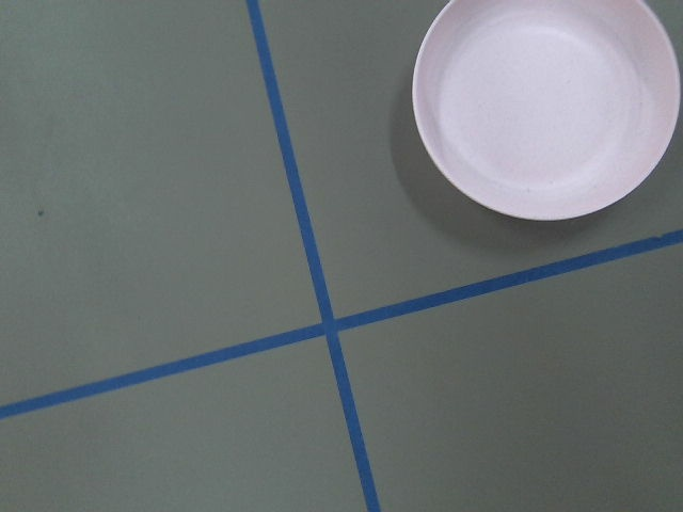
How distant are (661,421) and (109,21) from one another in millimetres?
565

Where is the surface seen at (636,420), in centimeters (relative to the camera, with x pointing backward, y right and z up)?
(-38.2, 22.9, -12.6)

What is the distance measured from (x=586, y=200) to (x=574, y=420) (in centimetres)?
17.2

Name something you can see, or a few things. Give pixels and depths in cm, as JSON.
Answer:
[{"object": "plates", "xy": [546, 104], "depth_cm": 40.0}]

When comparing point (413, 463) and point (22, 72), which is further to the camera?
point (22, 72)

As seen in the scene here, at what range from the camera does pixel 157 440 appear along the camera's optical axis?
1.330 ft

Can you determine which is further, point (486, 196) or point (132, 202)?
point (132, 202)

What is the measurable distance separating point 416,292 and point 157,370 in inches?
8.77

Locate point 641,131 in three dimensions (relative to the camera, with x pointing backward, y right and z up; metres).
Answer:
(-0.387, 0.236, 0.099)

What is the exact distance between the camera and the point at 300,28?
16.70 inches

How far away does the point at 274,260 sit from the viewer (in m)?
0.41

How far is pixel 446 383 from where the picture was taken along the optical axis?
0.39 m

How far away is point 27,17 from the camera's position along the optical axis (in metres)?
0.44

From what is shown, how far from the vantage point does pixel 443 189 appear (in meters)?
0.41

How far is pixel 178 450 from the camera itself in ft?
1.32

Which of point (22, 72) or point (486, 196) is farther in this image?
point (22, 72)

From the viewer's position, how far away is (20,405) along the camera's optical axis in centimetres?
41.4

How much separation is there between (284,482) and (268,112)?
30.5 centimetres
